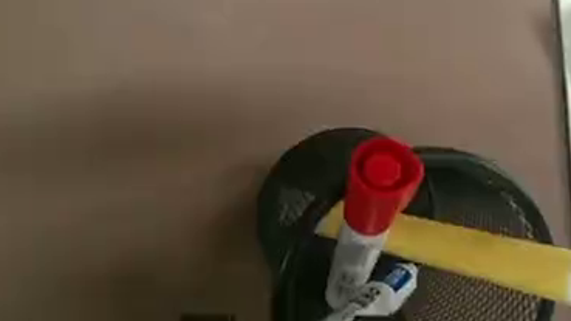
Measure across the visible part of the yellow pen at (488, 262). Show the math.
Physical size ≈ 1.4 cm
Edges: (485, 280), (495, 235)
Size in pixels = √((495 − 485)² + (280 − 235)²) = 46 px
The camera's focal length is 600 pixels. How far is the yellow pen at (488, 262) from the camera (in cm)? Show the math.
Distance = focal length × physical size / size in pixels = 600 × 1.4 / 46 = 18.3 cm
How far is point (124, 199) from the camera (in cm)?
24.8
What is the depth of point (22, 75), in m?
0.233
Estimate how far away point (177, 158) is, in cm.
25.1
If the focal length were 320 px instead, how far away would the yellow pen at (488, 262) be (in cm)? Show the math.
Distance = focal length × physical size / size in pixels = 320 × 1.4 / 46 = 9.7 cm
